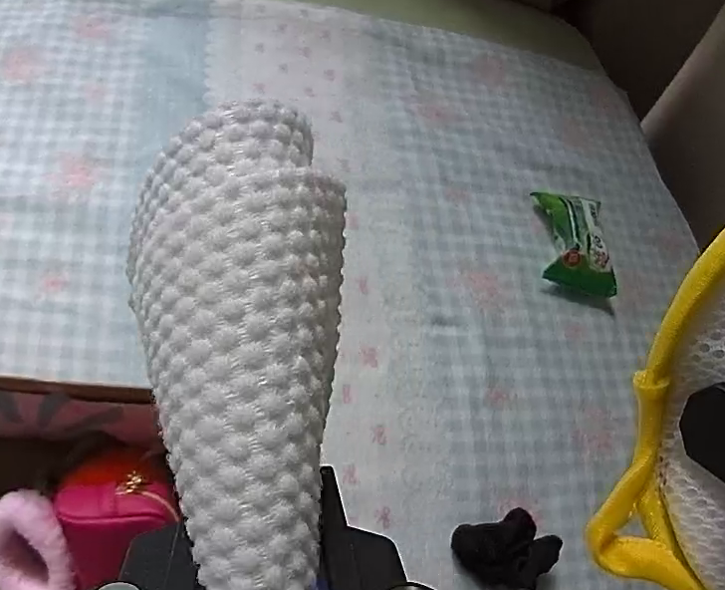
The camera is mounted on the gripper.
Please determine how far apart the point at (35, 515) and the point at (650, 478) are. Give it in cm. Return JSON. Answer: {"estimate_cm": 31.5}
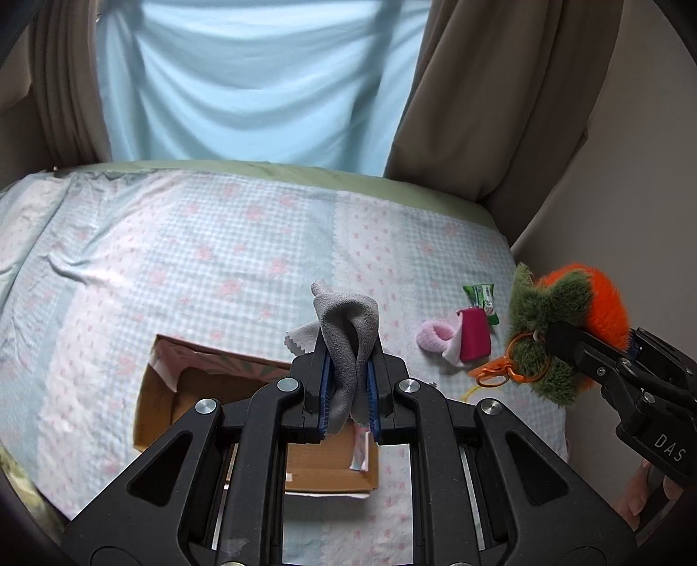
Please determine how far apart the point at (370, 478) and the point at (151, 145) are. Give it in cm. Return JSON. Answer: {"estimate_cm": 135.1}
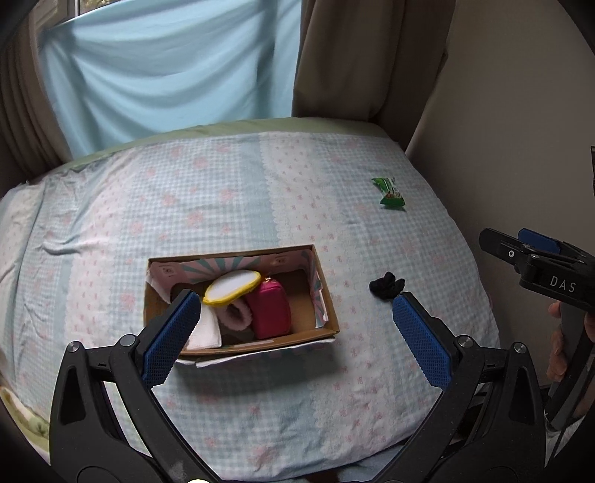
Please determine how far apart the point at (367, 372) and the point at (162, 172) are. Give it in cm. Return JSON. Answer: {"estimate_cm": 76.4}
